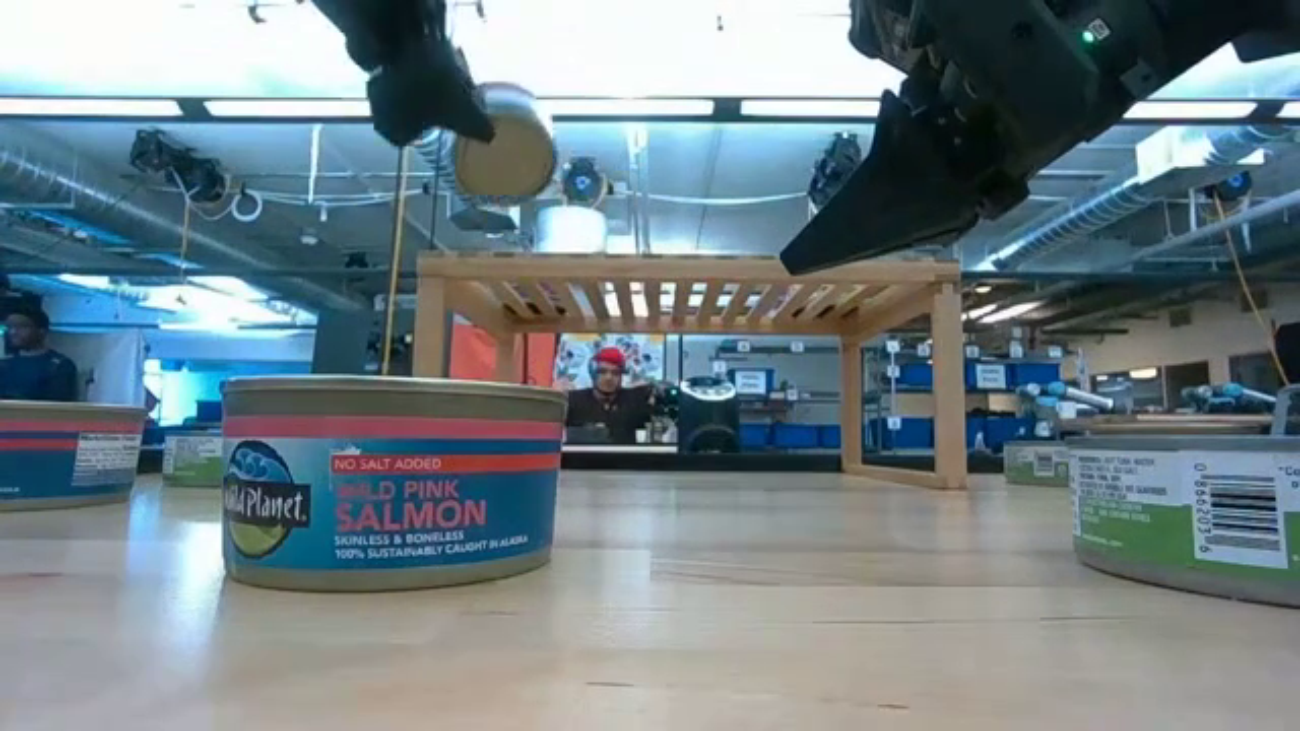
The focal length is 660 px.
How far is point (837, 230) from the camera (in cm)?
28.1
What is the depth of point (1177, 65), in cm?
24.9
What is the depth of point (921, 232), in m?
0.269
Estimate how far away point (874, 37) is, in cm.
29.8
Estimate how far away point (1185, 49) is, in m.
0.244
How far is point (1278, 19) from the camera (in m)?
0.252
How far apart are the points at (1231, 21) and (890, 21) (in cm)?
11.9
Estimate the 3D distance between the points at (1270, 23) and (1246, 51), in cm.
1.9
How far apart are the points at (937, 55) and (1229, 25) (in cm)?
9.9
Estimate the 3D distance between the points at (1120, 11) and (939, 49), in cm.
6.1
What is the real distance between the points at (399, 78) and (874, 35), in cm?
25.1
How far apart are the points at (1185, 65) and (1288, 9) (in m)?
0.039
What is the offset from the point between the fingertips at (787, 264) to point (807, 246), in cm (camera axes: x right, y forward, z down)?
0.7, -1.0, -0.6
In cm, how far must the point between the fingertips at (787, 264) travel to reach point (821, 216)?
2.7
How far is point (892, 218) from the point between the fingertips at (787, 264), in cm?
4.9
